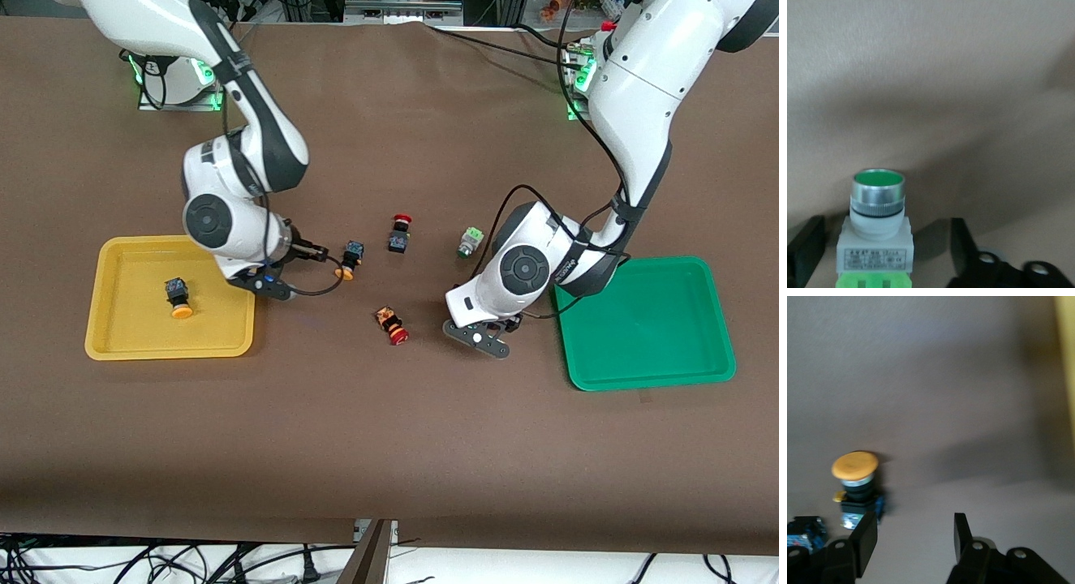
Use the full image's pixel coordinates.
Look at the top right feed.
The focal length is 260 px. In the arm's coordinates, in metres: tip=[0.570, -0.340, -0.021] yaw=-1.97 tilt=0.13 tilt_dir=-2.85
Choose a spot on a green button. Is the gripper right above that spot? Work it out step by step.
Green button: pixel (879, 223)
Spot straight below the gripper: (887, 228)
Error right in the picture ≈ -0.005 m
Error up in the picture ≈ 0.024 m
Picture right, in the arm's axes = (cos(yaw), sin(yaw)) = (cos(-1.97), sin(-1.97)) = (-0.389, -0.921)
Picture up, in the arm's axes = (-sin(yaw), cos(yaw)) = (0.921, -0.389)
Move = error right × picture right + error up × picture up = -0.005 × (-0.389, -0.921) + 0.024 × (0.921, -0.389) = (0.024, -0.005) m
Goal = tip + move = (0.570, -0.340) + (0.024, -0.005) = (0.594, -0.345) m
Distance to move = √(0.024² + (-0.005)²) = 0.025 m
Lined up (within 0.02 m)? 0.025 ≥ 0.02, so no
